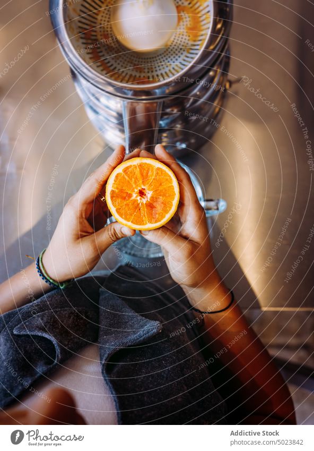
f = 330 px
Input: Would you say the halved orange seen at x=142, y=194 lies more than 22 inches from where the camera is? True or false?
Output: False.
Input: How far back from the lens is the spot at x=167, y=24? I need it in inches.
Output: 13.7 inches.
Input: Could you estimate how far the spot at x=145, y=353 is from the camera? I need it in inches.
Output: 13.1 inches.
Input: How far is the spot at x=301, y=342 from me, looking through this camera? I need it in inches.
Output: 14.6 inches.
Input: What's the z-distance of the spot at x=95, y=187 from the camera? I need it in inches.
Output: 13.2 inches.
